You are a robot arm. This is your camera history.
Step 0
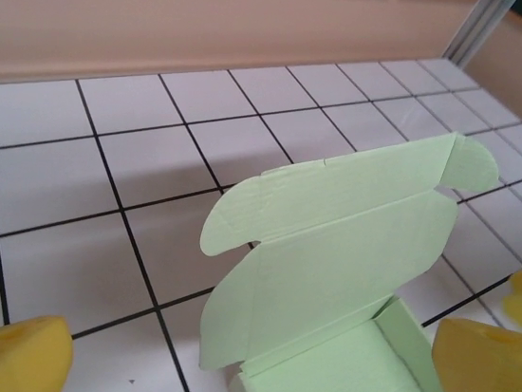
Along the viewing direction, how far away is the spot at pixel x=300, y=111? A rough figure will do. It's 512 millimeters away.
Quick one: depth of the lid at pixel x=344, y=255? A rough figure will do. That's 236 millimeters.
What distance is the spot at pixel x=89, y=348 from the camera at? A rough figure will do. About 258 millimeters.
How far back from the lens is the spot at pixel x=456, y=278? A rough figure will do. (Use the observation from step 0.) Somewhere near 395 millimeters.
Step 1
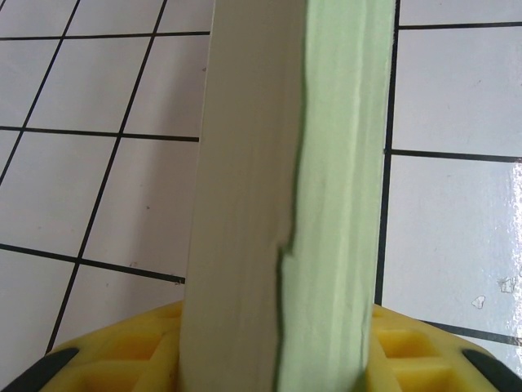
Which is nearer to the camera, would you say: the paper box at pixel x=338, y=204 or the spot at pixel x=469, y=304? Going with the paper box at pixel x=338, y=204.
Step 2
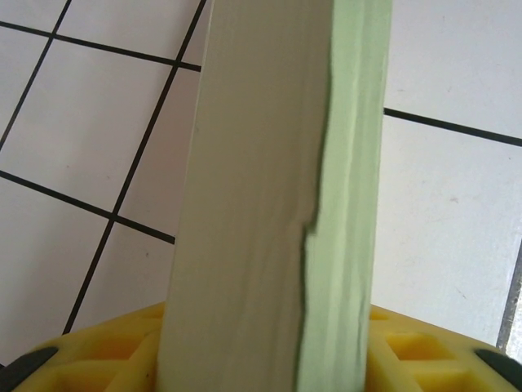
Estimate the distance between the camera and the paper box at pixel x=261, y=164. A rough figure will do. I'd say 63 millimeters.
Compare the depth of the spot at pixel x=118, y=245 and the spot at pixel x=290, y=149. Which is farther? Looks like the spot at pixel x=118, y=245.
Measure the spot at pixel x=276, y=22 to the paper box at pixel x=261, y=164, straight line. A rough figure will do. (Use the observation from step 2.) Around 31 millimeters.
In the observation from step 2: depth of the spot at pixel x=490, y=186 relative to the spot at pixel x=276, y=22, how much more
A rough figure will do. Depth difference is 82 millimeters.
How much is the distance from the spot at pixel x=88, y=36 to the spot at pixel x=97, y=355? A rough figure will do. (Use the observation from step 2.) I get 219 millimeters.
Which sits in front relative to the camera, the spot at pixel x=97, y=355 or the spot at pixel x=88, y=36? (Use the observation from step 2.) It looks like the spot at pixel x=97, y=355 is nearer.
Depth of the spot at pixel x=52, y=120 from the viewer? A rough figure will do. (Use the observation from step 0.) 382 millimeters, roughly.
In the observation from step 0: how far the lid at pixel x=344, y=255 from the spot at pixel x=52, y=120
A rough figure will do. Somewhere around 328 millimeters.
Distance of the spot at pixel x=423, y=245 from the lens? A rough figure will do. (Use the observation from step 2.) Its depth is about 151 millimeters.
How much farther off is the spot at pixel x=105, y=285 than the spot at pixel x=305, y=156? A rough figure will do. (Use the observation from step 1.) The gap is 155 millimeters.
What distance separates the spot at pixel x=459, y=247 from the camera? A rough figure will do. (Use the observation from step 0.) About 427 millimeters.
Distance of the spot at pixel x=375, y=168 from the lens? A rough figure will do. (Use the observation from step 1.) I'd estimate 65 millimeters.
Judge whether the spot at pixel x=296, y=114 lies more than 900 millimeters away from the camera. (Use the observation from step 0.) No
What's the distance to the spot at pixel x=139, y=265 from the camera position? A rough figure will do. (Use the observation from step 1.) That's 216 millimeters.
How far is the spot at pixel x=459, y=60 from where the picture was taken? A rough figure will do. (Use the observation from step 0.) It's about 798 millimeters away.
